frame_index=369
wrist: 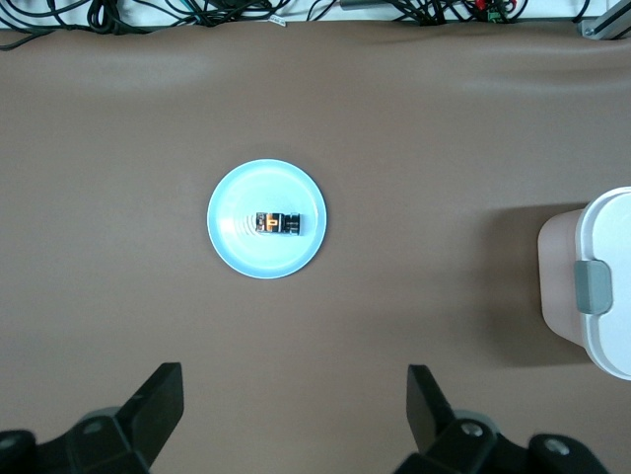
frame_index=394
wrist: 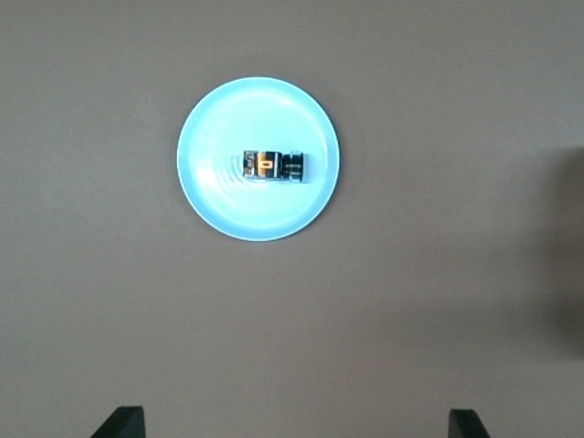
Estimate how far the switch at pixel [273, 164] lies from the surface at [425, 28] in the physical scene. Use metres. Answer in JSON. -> {"result_m": 0.238}
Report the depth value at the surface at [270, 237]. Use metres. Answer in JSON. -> {"result_m": 0.596}
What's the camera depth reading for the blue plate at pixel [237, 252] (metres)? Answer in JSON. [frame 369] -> {"result_m": 0.606}
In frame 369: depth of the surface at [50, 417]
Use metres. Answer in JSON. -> {"result_m": 0.609}
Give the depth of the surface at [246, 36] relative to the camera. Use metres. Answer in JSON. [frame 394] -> {"result_m": 0.611}
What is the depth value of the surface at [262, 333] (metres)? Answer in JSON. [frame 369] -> {"result_m": 0.611}
